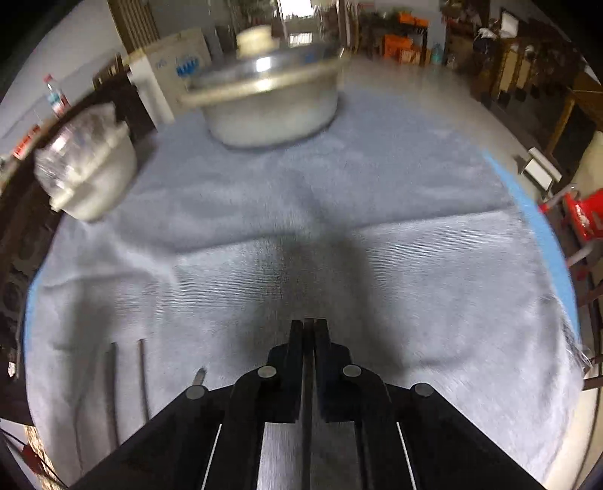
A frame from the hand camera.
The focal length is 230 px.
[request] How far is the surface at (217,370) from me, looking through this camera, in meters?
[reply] The depth is 0.146 meters.
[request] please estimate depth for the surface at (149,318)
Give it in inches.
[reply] Estimated at 6.7 inches.
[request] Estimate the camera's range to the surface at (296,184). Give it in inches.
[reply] Approximately 8.6 inches.
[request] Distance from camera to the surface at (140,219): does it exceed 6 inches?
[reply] Yes
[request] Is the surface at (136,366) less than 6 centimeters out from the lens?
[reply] No
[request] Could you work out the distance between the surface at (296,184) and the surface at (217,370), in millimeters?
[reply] They're about 180 millimeters apart.
